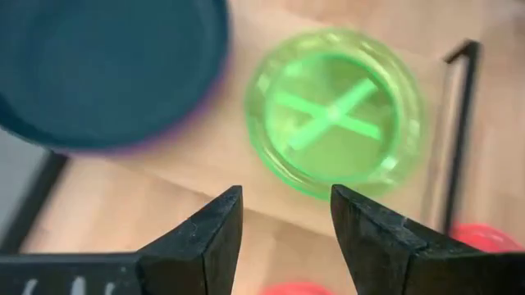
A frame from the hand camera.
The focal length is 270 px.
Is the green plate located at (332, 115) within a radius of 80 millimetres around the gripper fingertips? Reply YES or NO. NO
